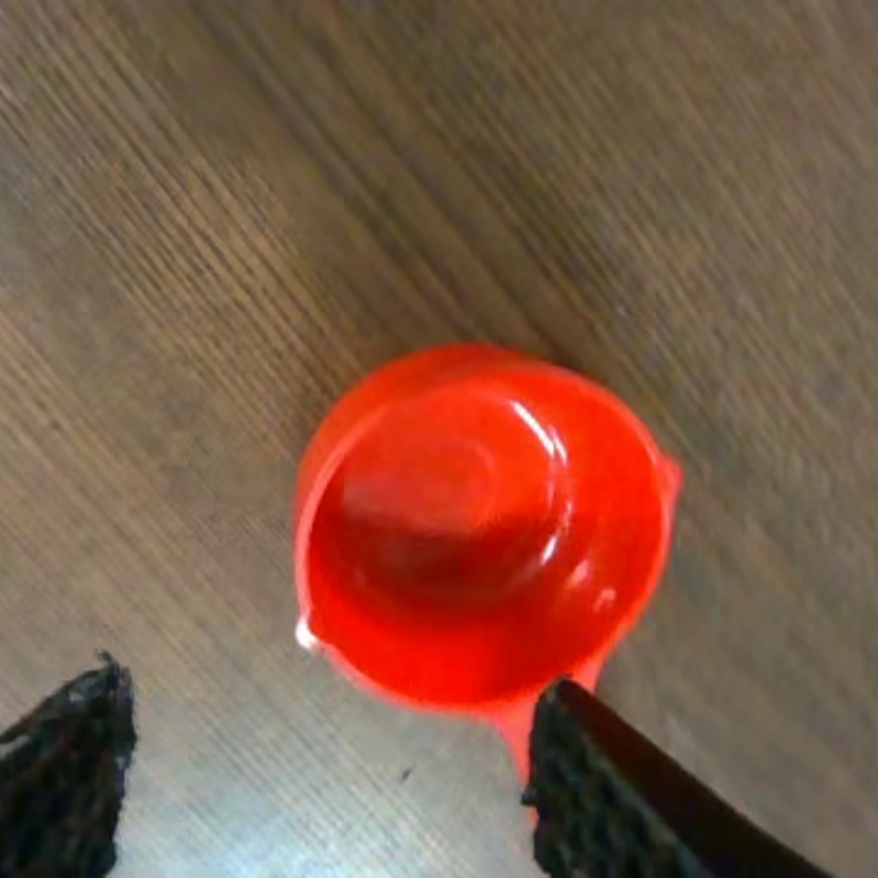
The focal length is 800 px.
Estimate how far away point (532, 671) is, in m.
0.131
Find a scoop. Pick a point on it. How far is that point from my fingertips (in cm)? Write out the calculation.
Where the fingertips would meet: at (337, 720), depth ≈ 9.5 cm
Scoop: at (486, 486), depth ≈ 14.6 cm
Ahead = object depth - fingertip depth = 14.6 - 9.5 = 5.1 cm
Right of the fingertips ≈ 2.7 cm
Down from the fingertips ≈ -2.5 cm
Straight-line distance = √(ahead² + right² + down²) = √(5.1² + 2.7² + (-2.5)²) = 6.3 cm
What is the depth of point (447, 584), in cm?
14.9
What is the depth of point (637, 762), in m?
0.072
